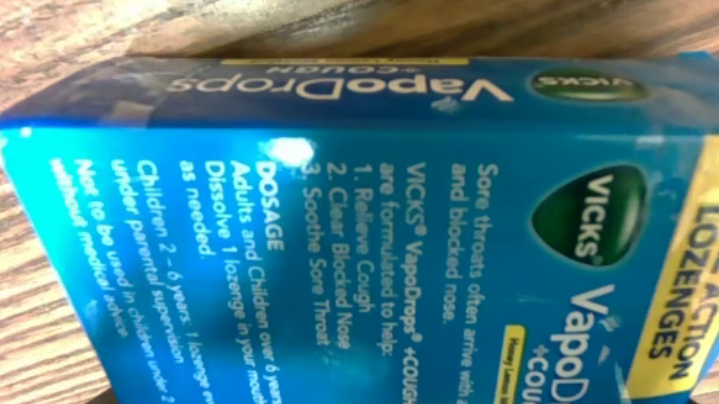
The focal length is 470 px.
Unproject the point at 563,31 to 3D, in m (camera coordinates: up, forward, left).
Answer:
(0.024, 0.064, -0.029)

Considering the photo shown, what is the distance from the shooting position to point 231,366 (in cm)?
6.2

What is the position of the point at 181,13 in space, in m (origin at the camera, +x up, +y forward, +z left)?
(0.026, 0.066, 0.024)

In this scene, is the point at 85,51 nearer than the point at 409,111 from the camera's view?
No

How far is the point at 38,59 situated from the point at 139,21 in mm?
17

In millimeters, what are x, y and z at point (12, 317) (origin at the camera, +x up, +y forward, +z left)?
(-23, 99, 70)

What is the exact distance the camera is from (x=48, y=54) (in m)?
0.071

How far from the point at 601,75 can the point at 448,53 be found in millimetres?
21

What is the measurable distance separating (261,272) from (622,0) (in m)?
0.059

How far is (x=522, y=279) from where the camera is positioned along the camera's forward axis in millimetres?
50

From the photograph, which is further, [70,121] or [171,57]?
[171,57]

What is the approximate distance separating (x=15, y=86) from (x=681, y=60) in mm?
96

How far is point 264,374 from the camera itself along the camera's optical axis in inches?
2.43

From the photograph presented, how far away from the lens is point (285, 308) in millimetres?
56

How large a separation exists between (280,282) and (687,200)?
0.141ft

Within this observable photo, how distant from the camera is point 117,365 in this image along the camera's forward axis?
0.210ft

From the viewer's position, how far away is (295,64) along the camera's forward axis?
6.1cm

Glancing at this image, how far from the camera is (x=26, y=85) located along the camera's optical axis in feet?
0.240

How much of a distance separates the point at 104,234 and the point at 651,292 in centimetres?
6.1

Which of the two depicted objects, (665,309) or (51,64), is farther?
(51,64)

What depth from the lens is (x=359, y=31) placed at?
0.066 metres
